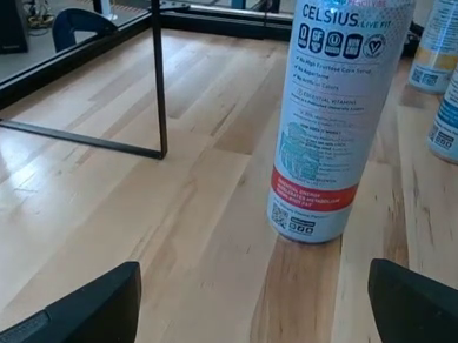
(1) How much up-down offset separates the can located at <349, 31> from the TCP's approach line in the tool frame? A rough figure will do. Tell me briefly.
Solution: The can located at <349, 31> is 8 cm up.
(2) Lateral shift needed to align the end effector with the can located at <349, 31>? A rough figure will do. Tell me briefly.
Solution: 5 cm to the right or so.
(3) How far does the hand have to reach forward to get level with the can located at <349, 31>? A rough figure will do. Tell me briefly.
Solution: Around 9 cm forward.
